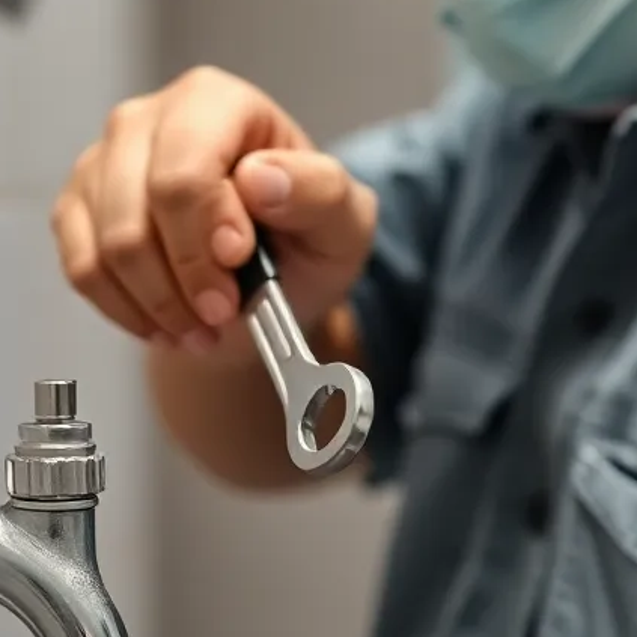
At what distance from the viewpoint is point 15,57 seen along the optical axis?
1.11m

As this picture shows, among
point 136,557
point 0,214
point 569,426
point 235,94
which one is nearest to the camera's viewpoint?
point 235,94

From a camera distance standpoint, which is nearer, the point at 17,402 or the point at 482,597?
the point at 482,597

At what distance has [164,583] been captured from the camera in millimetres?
2060

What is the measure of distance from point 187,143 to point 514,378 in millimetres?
300

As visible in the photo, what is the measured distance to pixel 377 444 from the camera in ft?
3.49

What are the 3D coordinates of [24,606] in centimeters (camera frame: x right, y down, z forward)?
(-10, 9, 52)

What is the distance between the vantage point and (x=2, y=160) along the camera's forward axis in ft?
3.51

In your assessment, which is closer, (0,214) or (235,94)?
(235,94)

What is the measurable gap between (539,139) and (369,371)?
185 millimetres

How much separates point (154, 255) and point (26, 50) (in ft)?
1.85

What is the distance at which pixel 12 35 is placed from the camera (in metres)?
1.10

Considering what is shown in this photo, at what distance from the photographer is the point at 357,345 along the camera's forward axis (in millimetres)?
1003

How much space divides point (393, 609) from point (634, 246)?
262mm

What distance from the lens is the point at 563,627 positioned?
761mm

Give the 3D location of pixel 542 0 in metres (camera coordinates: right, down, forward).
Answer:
(0.12, -0.16, 0.81)

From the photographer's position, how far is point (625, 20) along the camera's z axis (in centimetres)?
80

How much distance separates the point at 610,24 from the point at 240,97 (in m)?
0.24

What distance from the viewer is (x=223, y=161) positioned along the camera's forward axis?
2.05 feet

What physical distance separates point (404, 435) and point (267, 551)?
102 centimetres

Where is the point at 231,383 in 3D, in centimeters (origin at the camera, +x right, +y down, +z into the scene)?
(-5, 4, 91)

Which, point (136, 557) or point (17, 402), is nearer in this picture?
point (17, 402)

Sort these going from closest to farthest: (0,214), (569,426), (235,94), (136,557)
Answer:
1. (235,94)
2. (569,426)
3. (0,214)
4. (136,557)
